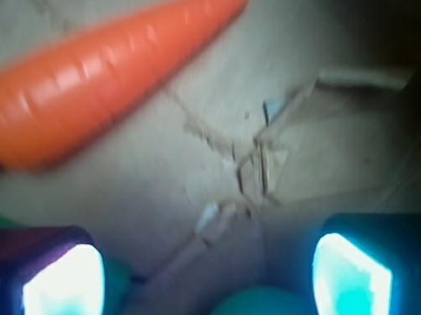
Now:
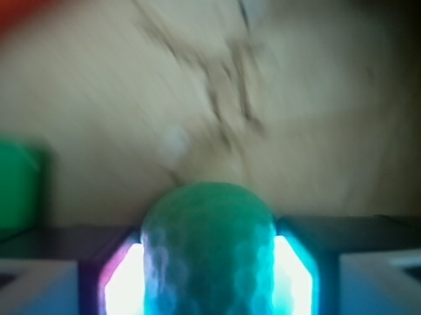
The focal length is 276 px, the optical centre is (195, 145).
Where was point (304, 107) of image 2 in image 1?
[313, 189]
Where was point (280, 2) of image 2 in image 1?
[296, 107]
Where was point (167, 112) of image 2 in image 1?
[206, 193]
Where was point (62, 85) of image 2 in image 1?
[127, 172]
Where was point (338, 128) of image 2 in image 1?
[340, 206]
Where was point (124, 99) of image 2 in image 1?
[174, 183]
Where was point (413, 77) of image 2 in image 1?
[405, 164]
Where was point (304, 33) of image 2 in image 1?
[315, 131]
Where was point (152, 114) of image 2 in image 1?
[194, 195]
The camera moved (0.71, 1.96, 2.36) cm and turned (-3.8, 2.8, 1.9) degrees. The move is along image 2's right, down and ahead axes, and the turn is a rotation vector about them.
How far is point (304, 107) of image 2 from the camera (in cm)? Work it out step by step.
Match in image 1: (313, 189)
Lens distortion: small
Without the rotation = (313, 189) rotated by (3.8, -2.8, -1.9) degrees = (298, 166)
Shift in y = 166 - 107 = 59 px
Pixels from centre = 166 - 145 = 21 px
Depth = (focal length · move down - pixels from centre · move ahead) / shift = (276 · 1.96 - 21 · 2.36) / 59 = (540.96 - 49.56) / 59 = 491.4 / 59 = 8.3 cm
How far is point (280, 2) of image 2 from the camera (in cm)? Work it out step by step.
Match in image 1: (296, 107)
Lens distortion: small
Without the rotation = (296, 107) rotated by (3.8, -2.8, -1.9) degrees = (280, 86)
Shift in y = 86 - 2 = 84 px
Pixels from centre = 86 - 145 = -59 px
Depth = (focal length · move down - pixels from centre · move ahead) / shift = (276 · 1.96 - (-59) · 2.36) / 84 = (540.96 - (-139.24)) / 84 = 680.2 / 84 = 8.1 cm
